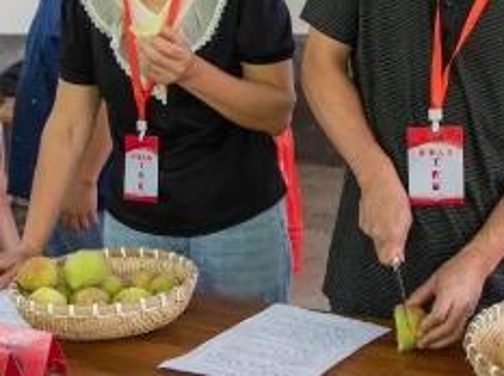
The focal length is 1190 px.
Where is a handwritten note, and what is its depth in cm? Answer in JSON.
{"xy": [277, 348], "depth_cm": 153.1}
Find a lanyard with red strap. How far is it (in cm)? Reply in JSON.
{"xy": [135, 39], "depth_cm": 182.3}
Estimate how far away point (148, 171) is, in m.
1.857
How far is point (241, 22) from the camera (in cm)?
184.0
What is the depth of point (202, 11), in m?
1.842
